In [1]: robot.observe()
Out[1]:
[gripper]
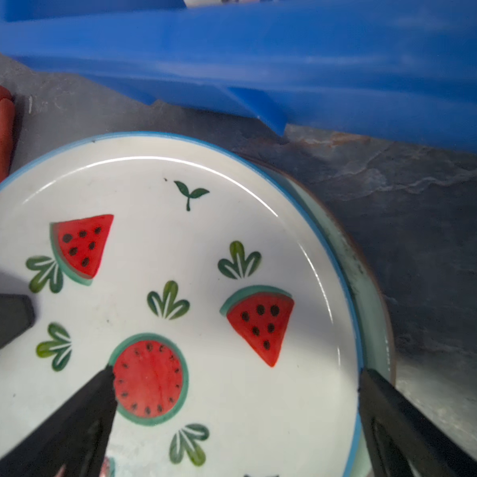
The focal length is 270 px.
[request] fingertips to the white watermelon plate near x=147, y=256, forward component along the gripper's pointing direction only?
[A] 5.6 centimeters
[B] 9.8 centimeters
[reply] A
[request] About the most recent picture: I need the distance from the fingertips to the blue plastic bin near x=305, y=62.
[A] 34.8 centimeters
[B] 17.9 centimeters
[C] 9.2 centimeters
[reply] C
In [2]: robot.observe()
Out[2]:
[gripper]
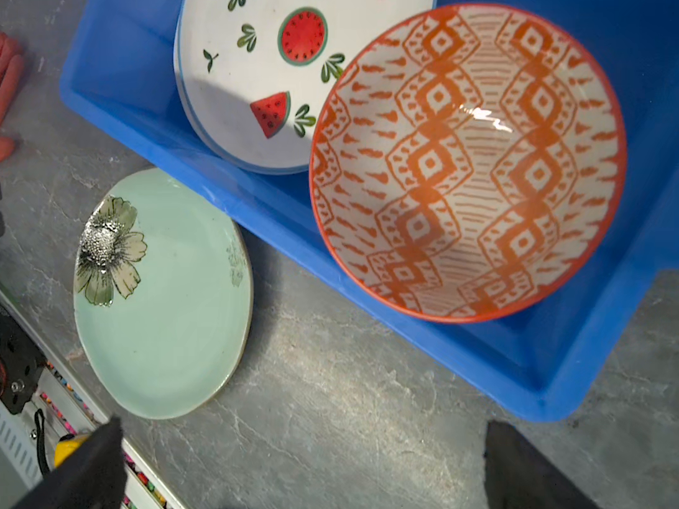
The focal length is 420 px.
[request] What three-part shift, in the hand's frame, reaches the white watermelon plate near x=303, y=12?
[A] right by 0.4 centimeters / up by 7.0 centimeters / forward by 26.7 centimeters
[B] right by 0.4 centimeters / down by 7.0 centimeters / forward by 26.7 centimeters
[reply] A
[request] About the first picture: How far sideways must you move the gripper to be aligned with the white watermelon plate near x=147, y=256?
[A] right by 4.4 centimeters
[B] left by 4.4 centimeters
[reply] B
